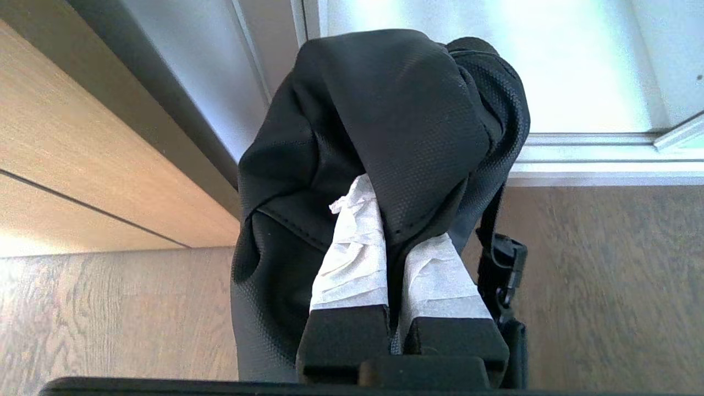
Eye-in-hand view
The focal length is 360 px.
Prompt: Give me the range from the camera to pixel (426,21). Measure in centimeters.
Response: 85.5 centimeters

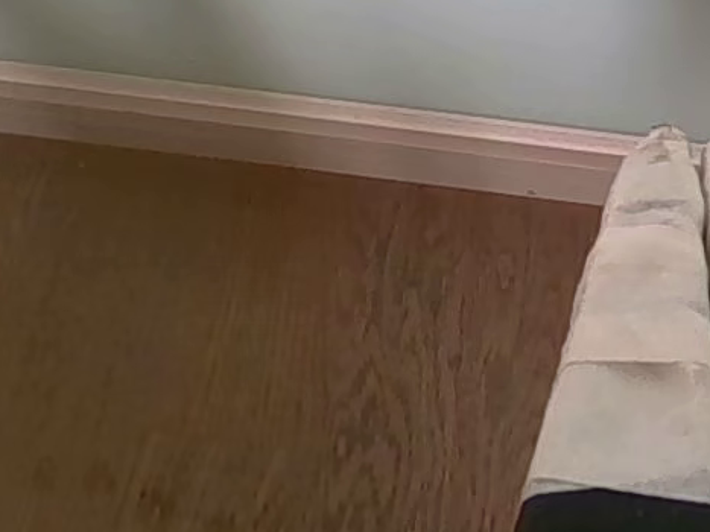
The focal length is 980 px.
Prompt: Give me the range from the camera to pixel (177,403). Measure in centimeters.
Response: 76.3 centimeters

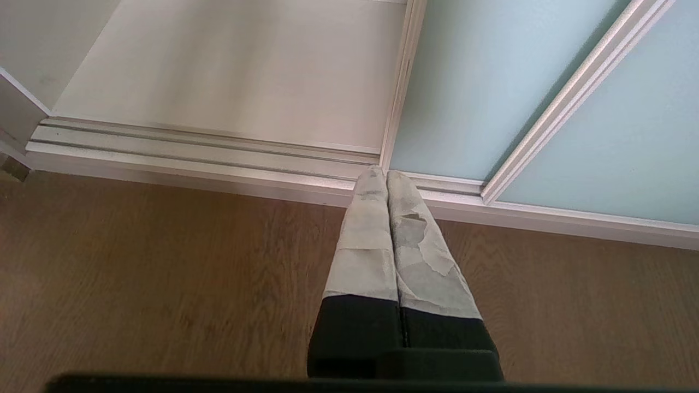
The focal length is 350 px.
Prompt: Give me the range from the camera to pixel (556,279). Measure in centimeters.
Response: 71.5 centimeters

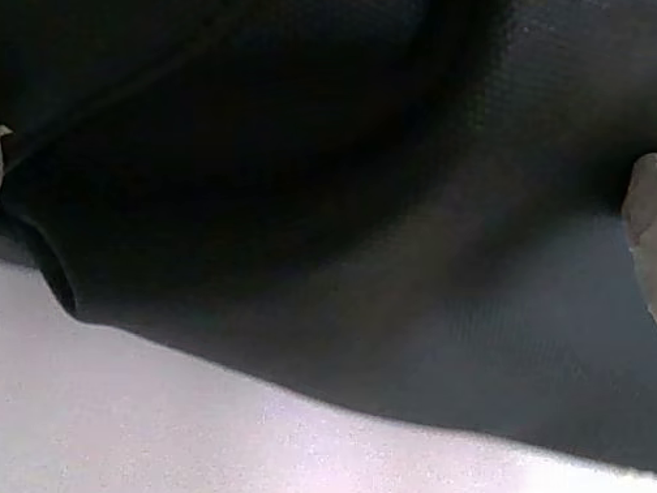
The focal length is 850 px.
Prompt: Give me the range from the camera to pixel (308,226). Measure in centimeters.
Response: 12.2 centimeters

